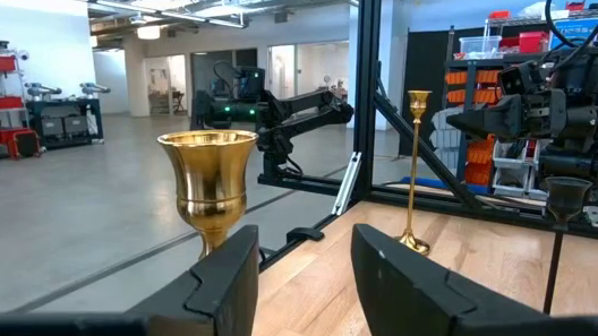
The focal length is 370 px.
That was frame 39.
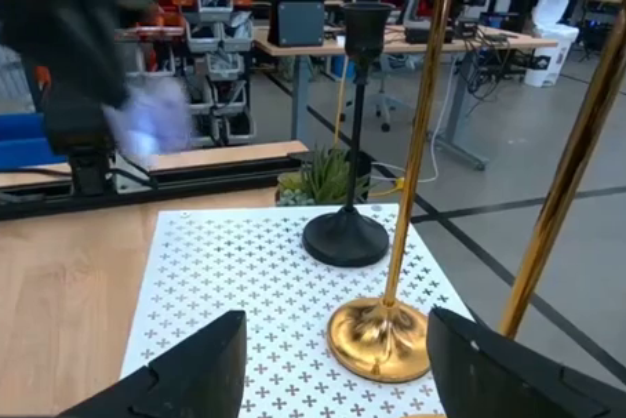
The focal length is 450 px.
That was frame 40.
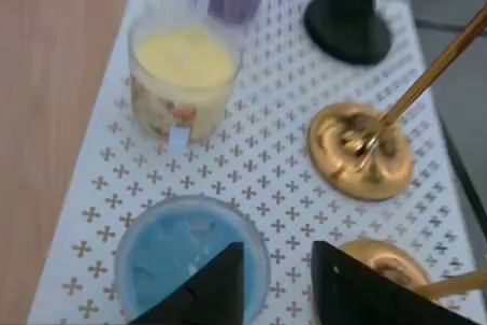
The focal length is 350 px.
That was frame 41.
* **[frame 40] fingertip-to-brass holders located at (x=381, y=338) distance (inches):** 6
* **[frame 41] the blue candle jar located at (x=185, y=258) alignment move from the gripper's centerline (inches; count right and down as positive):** [-1, +0]
